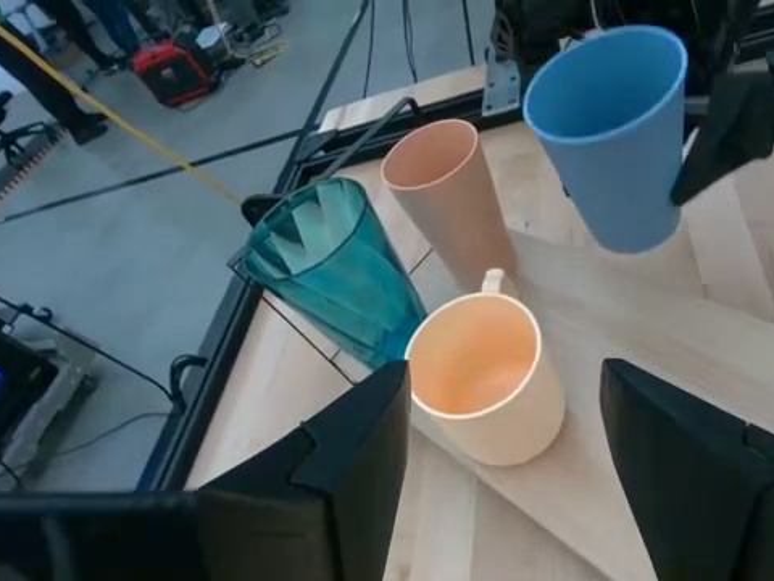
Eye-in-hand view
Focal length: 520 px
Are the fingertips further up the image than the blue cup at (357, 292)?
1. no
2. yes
1
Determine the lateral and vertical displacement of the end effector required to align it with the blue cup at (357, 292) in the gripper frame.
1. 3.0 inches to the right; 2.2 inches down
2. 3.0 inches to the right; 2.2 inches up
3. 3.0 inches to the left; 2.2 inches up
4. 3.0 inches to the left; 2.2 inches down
4
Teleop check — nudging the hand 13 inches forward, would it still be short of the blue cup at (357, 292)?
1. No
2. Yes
1
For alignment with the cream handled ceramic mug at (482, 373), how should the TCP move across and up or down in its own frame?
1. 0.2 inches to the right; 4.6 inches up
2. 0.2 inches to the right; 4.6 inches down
2
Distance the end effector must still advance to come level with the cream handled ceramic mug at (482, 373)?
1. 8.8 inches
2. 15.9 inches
1
